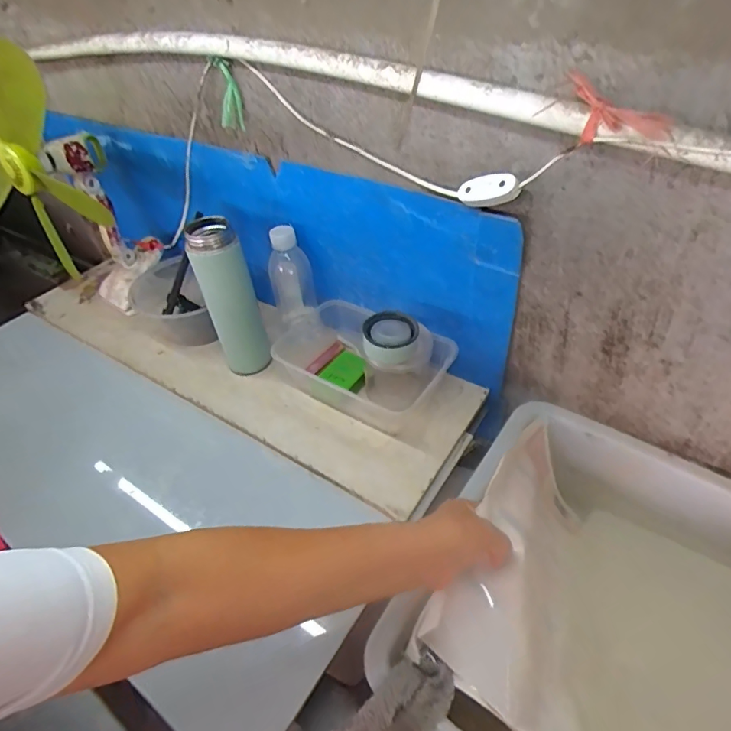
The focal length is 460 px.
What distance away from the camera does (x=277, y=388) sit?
2.096 feet

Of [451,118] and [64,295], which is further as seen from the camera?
[64,295]

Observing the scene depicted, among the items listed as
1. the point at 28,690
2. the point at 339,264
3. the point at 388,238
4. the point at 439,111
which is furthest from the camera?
the point at 339,264

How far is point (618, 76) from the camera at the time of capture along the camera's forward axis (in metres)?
0.319

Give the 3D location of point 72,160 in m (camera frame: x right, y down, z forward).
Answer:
(-0.452, -0.316, 0.716)

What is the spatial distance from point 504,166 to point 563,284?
126 millimetres

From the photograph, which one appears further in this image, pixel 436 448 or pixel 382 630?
pixel 436 448

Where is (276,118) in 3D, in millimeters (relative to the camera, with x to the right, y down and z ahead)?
(-98, -273, 513)

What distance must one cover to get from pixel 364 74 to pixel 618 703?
0.650 m

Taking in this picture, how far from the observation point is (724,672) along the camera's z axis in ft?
1.505

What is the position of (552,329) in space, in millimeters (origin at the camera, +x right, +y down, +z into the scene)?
(196, -38, 487)

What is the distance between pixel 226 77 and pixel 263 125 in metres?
0.058

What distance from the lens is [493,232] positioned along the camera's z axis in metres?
0.441

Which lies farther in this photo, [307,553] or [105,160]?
[105,160]

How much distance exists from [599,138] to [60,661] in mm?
446

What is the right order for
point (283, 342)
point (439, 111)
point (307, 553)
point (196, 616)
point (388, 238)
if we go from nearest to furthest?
point (196, 616) → point (307, 553) → point (439, 111) → point (388, 238) → point (283, 342)

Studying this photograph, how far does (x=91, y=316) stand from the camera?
84.0 centimetres

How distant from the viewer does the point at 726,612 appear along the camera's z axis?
0.485 meters

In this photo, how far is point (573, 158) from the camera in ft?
1.210

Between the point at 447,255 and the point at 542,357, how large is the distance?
0.157 meters

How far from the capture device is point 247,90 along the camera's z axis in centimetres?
50.3

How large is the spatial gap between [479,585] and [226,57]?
573 millimetres

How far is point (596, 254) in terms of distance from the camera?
1.341 feet
